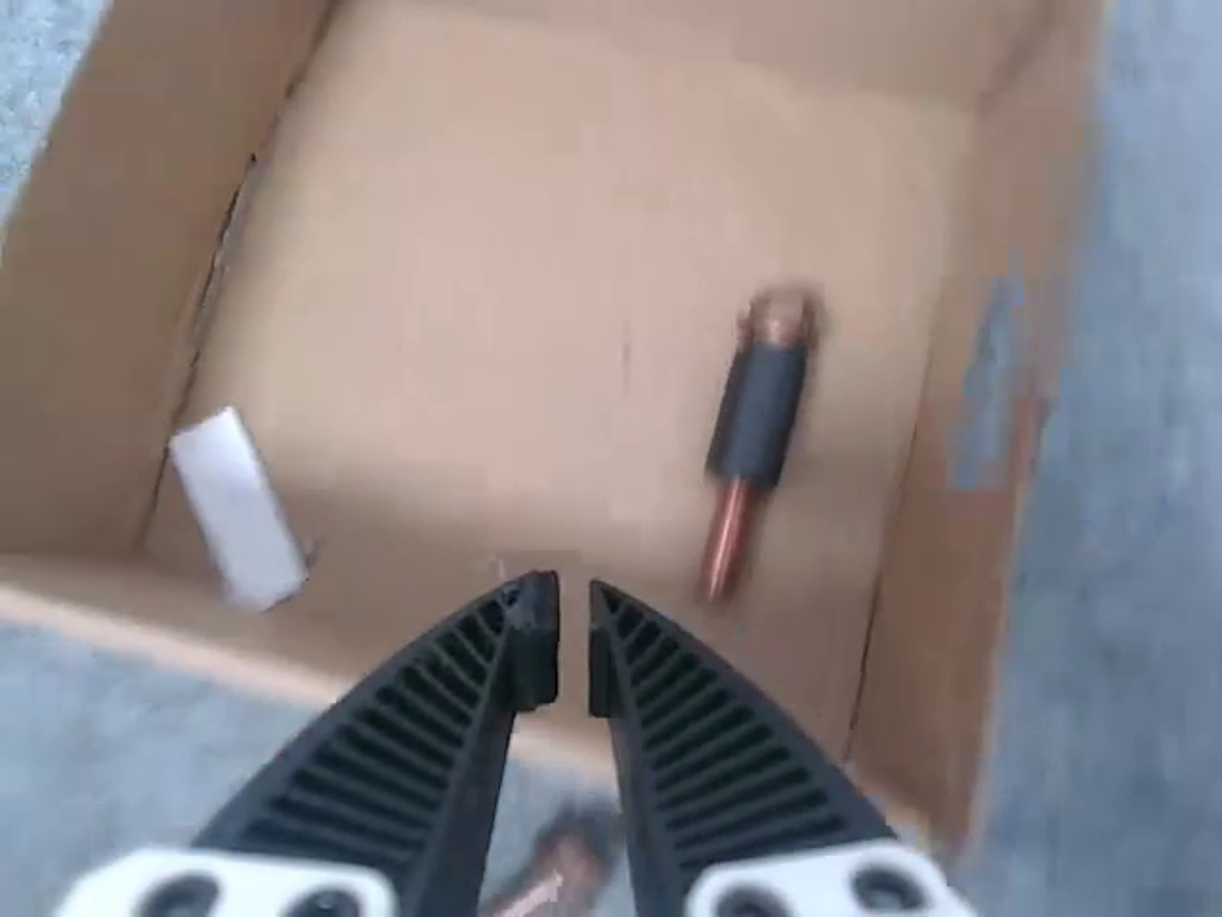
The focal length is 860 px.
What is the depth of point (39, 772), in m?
0.211
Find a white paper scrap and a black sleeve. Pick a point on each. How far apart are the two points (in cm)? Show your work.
White paper scrap: pixel (239, 507), depth ≈ 21.6 cm
Black sleeve: pixel (757, 430), depth ≈ 20.1 cm
Offset across the image ≈ 12.9 cm
Depth offset = 21.6 - 20.1 = 1.5 cm
Straight-line distance = √(offset across the image² + depth offset²) = √(12.9² + 1.5²) = 13.0 cm
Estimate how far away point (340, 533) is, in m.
0.216
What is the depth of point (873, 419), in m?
0.216
